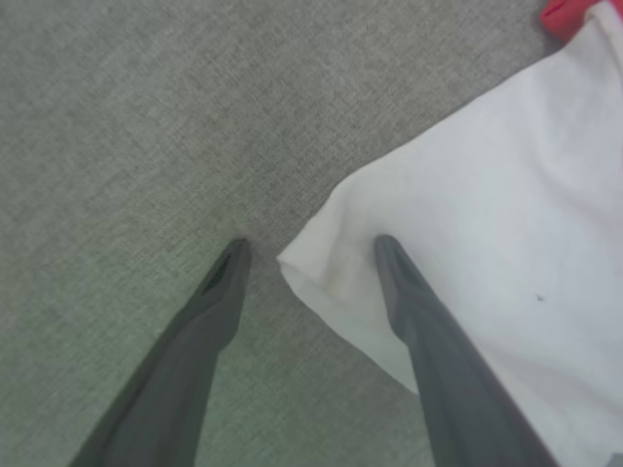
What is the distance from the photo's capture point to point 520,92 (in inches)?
3.40

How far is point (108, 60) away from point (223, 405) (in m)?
0.104

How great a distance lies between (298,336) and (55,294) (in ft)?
0.236

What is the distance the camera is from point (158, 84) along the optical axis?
0.087 m

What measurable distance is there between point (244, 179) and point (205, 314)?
37 mm

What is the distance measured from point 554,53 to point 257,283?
11.0 centimetres

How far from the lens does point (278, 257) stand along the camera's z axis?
0.302 ft

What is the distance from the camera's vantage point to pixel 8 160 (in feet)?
0.296

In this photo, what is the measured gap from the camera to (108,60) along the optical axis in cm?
8.7

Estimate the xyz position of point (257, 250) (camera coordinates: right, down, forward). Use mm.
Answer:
(-15, 5, 92)

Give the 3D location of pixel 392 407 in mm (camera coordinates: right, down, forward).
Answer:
(25, 55, 99)

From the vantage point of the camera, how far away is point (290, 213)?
9.0cm

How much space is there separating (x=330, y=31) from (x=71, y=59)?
0.239 ft

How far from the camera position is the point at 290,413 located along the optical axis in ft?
0.321

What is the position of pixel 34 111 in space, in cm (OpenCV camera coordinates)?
(-7.9, -3.4, 8.9)

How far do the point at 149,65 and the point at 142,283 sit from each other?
2.40 inches

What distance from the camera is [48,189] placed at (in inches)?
3.57

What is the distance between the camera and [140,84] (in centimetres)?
8.7
